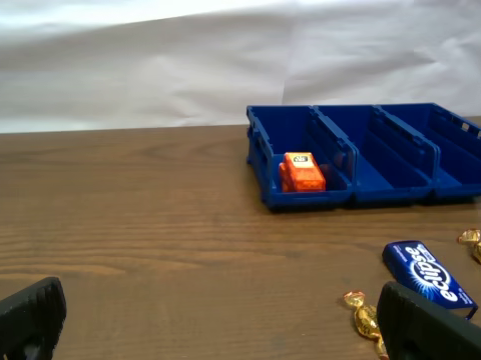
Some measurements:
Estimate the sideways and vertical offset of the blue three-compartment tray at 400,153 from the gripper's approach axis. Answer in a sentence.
Move 22.5 cm to the right and 8.5 cm down.
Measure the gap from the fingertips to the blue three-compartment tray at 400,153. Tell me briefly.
My estimate: 42.0 cm.
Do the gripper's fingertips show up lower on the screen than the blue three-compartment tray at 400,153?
Yes.
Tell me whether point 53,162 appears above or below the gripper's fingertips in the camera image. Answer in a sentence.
Point 53,162 appears above the gripper's fingertips in the camera image.
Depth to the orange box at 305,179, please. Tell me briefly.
38.4 cm or so.
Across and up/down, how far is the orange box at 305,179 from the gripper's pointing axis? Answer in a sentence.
In the gripper's own frame, pointing the fingers straight at the orange box at 305,179 calls for a shift of 8.9 cm to the right and 9.6 cm down.
